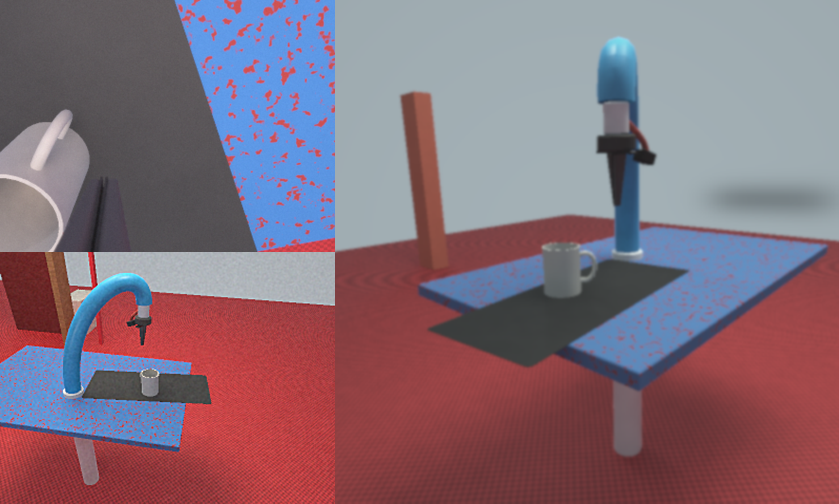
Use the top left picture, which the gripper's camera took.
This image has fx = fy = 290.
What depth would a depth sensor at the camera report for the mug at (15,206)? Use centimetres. 26.2 cm
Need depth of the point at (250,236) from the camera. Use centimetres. 34.9 cm
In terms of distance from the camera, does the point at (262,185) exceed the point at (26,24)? Yep
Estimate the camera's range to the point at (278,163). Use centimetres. 31.7 cm
